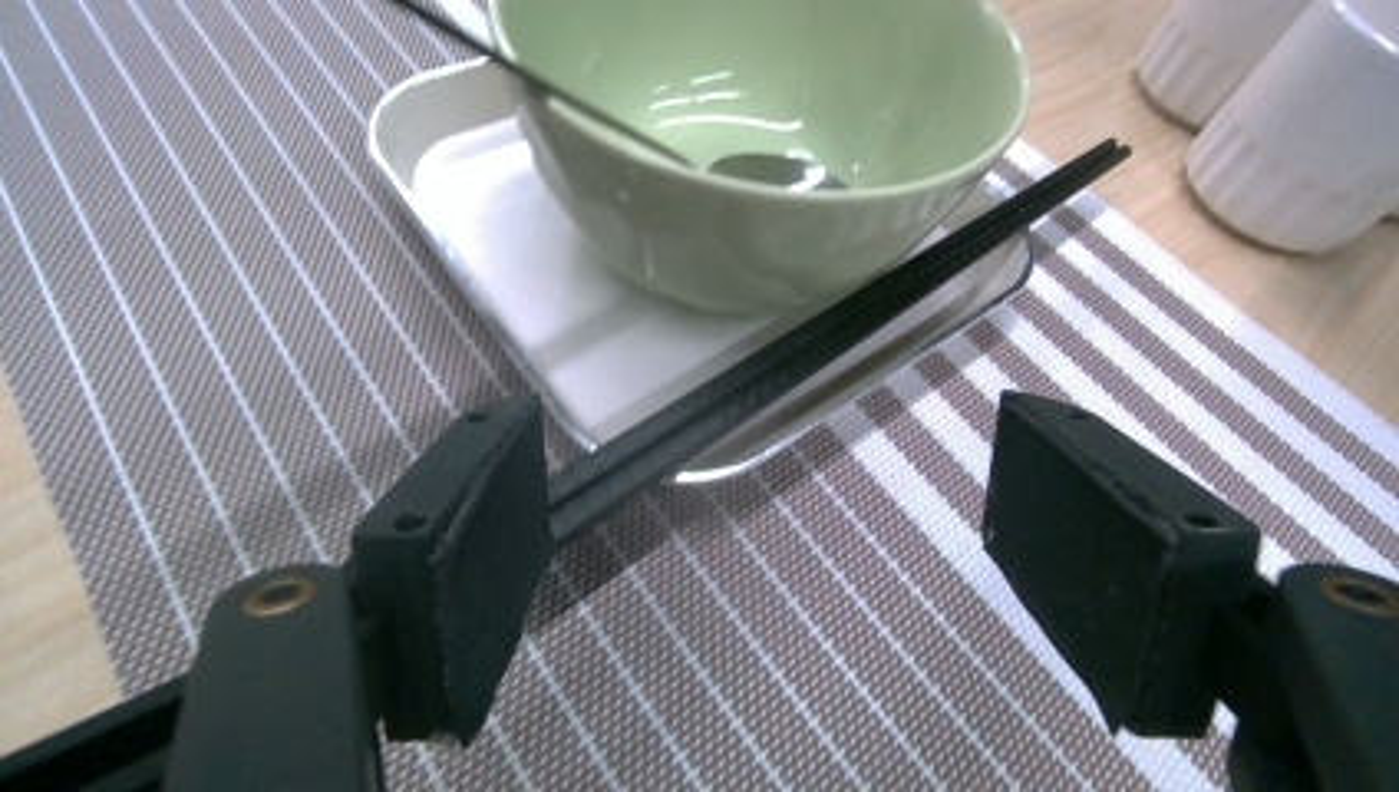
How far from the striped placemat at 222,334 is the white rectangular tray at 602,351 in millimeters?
92
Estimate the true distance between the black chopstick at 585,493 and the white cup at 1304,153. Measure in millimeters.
249
